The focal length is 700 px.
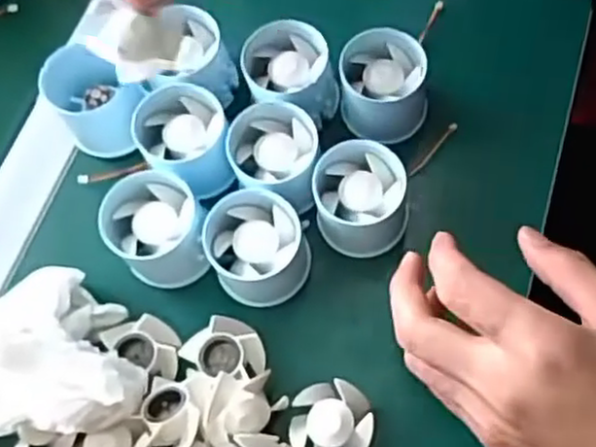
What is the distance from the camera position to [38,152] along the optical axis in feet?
1.572

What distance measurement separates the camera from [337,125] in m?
0.447

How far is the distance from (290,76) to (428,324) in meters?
0.186

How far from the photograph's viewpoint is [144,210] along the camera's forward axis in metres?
0.403

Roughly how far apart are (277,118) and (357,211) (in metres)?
0.076

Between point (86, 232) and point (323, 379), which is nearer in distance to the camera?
point (323, 379)

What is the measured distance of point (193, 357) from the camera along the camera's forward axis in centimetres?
39.2

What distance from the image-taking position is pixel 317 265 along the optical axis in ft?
1.361

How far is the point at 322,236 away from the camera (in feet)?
1.373

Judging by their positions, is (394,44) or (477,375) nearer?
(477,375)

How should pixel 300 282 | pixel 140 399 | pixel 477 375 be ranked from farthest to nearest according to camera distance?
pixel 300 282 → pixel 140 399 → pixel 477 375

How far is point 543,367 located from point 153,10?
244 millimetres

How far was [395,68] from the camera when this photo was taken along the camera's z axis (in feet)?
1.368

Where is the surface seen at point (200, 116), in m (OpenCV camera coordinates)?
(-0.057, -0.065, 0.424)

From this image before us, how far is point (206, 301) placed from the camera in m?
0.420

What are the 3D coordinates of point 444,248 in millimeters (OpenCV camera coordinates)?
(69, 11, 318)

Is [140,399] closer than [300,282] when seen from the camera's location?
Yes

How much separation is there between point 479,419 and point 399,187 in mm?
136

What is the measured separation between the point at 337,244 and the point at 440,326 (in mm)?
120

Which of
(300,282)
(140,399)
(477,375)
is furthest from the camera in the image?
(300,282)

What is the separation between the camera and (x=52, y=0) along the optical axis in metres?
0.555

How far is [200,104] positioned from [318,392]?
181 mm

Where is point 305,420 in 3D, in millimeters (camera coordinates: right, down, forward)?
(5, 106, 384)
